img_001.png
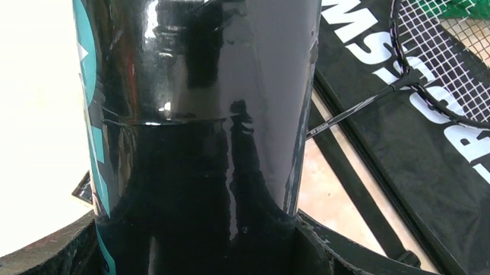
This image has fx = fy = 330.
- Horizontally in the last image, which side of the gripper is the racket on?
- Right
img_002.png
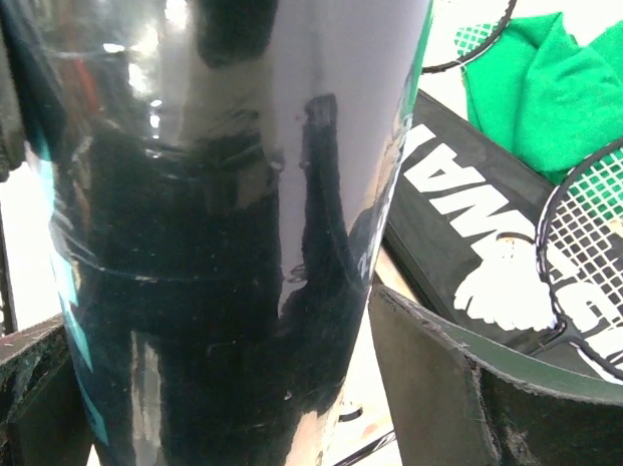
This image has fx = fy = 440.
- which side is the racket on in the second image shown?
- Right
